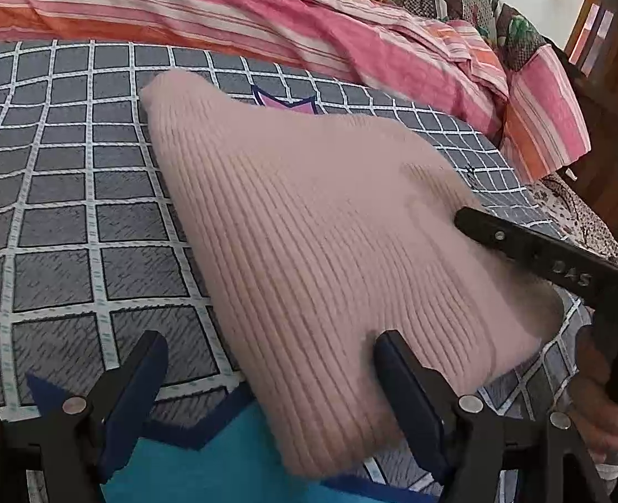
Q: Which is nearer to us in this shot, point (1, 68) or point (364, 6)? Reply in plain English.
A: Point (1, 68) is closer.
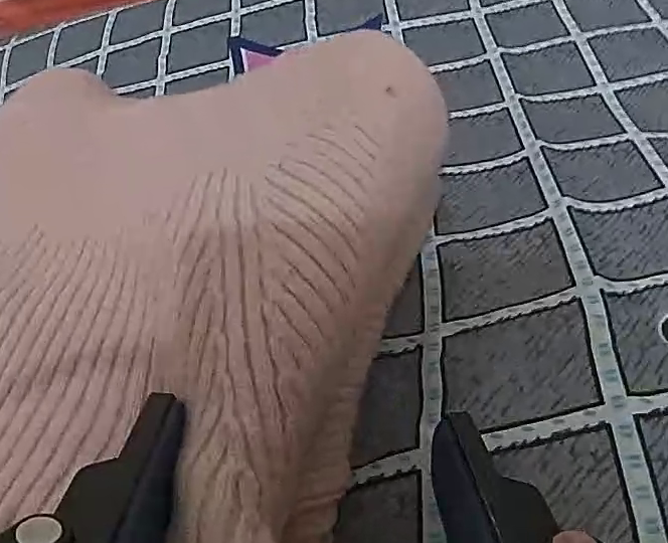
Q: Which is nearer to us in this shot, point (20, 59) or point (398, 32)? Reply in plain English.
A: Point (398, 32) is closer.
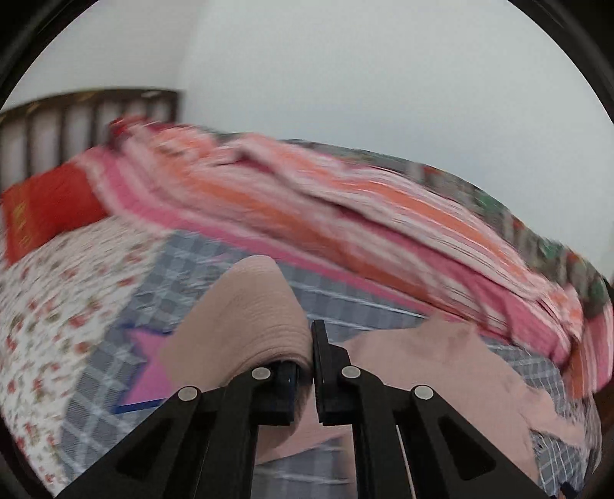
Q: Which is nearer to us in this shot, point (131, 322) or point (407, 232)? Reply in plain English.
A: Point (131, 322) is closer.
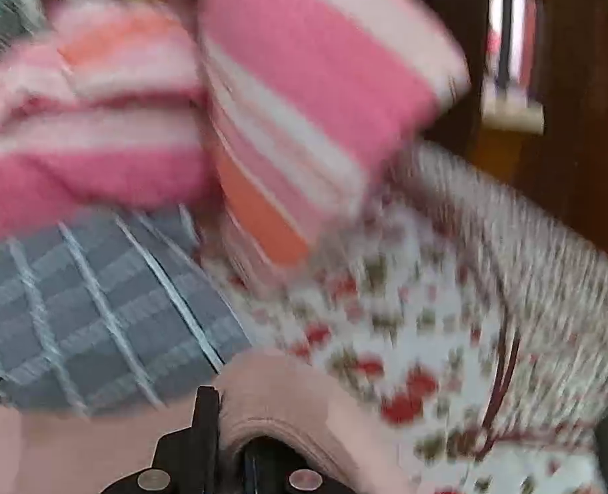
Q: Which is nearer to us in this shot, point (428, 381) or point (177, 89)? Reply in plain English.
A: Point (428, 381) is closer.
